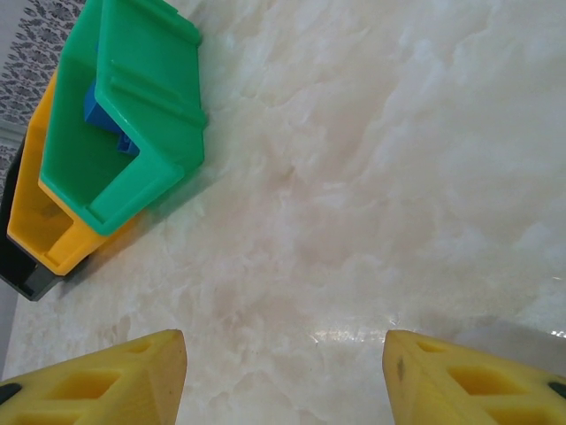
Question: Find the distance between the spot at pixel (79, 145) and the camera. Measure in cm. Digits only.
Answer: 29.6

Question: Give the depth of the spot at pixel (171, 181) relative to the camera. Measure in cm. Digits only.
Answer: 22.8

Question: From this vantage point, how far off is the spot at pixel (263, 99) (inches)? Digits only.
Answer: 8.6

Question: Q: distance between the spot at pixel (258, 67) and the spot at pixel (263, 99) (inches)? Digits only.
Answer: 1.1

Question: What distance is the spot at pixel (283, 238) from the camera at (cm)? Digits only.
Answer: 18.4

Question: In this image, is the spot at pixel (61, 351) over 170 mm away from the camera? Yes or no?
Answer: yes

